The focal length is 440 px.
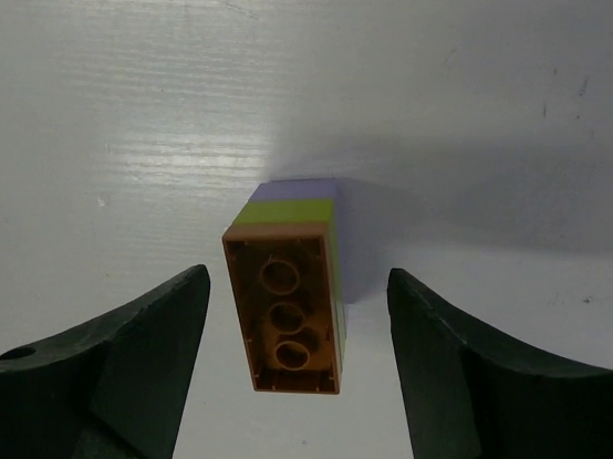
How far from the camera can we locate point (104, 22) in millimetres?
155

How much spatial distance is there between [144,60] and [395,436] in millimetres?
211

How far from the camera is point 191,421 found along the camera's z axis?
0.245m

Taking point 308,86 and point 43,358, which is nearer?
point 43,358

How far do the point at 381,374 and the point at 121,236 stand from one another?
13.7 cm

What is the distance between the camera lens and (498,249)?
0.171 meters

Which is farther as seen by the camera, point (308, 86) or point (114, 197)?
point (114, 197)

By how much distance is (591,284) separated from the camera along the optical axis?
17.2cm

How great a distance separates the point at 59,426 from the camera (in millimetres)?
66

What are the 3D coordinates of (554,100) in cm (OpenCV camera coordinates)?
(8.4, -4.4, 14.4)

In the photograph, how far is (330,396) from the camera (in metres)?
0.220

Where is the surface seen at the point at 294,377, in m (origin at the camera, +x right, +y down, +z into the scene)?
(-0.004, 0.049, 0.145)

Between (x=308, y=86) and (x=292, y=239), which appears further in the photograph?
(x=308, y=86)

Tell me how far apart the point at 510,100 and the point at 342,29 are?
0.203ft

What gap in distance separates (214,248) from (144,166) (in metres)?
0.045

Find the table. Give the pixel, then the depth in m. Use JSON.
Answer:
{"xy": [83, 93], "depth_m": 0.168}

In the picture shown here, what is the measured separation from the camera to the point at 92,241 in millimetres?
199

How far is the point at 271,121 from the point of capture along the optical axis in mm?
162
